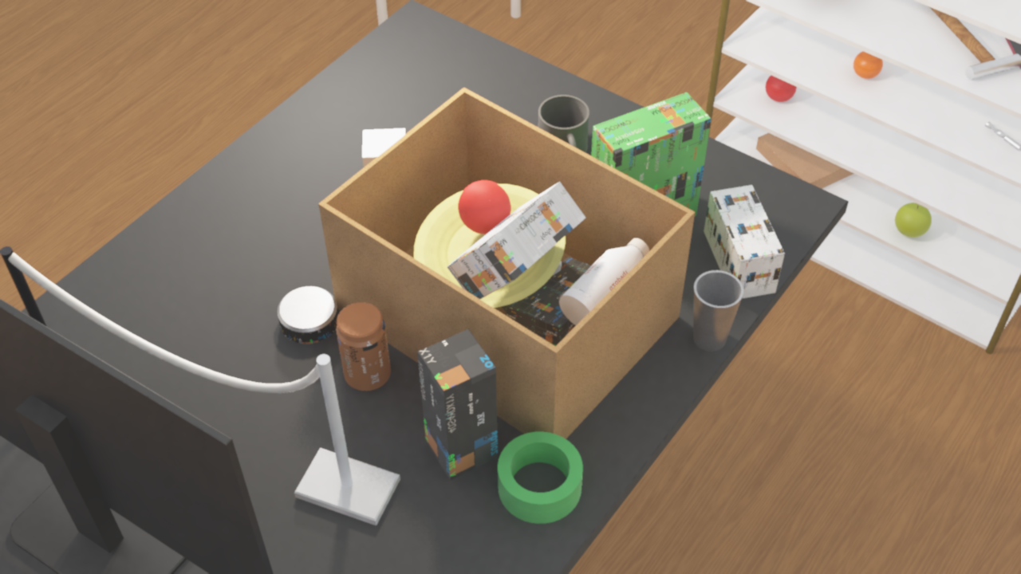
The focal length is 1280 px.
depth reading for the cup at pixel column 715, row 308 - 1.74m
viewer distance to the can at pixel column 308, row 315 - 1.83m
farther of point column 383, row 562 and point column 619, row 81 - point column 619, row 81
